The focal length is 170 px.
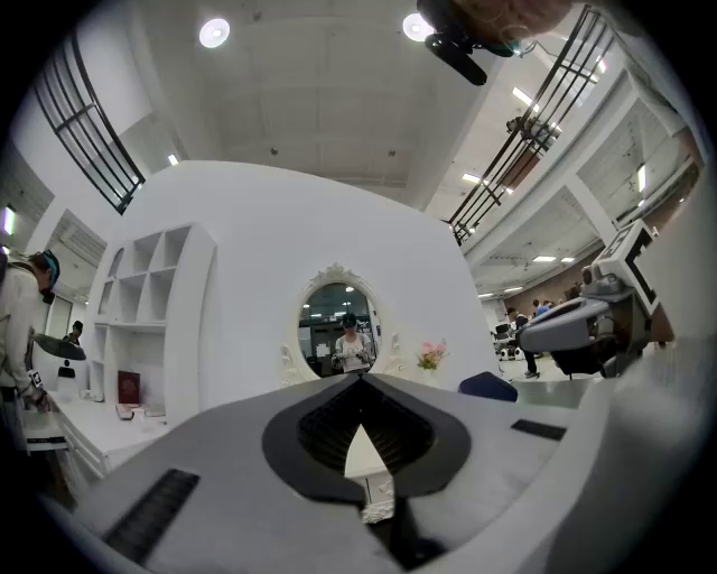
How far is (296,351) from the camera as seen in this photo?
31.68 inches

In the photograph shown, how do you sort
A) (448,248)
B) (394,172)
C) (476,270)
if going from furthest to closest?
(394,172), (476,270), (448,248)

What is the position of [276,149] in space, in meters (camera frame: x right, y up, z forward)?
(-2.115, 3.519, 3.352)

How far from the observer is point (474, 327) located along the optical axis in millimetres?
1022

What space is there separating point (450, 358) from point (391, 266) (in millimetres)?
701

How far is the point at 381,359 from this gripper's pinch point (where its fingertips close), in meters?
0.828

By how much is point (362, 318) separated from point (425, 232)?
2.915 ft

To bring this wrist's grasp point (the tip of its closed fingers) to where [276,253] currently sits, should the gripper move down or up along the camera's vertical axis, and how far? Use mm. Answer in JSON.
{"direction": "up", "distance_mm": 278}

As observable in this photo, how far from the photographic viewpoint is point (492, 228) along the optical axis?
96.58 inches

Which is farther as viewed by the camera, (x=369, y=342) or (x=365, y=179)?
(x=365, y=179)

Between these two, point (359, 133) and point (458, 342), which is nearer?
point (458, 342)

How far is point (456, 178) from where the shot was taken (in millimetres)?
4170

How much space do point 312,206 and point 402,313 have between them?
1.066 meters

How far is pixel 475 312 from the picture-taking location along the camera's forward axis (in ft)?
3.512

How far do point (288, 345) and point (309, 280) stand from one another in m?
0.381

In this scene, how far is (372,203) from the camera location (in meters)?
1.357

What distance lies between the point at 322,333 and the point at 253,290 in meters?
0.503

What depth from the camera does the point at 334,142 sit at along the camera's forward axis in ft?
11.609

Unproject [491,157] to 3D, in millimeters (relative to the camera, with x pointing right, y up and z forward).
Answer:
(3770, 3710, 3363)

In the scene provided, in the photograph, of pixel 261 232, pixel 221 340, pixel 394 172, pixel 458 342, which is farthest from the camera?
pixel 394 172

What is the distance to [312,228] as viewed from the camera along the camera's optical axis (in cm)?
117.2

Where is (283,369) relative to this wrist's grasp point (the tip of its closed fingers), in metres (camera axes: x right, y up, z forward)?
(-0.390, -0.366, 0.660)

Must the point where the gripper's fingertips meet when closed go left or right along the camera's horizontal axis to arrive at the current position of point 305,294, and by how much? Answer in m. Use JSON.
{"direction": "left", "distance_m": 0.314}

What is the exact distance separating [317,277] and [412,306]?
0.607 meters

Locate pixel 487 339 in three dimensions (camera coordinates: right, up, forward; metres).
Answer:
(0.914, -0.369, 1.002)

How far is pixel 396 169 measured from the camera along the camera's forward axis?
4426mm
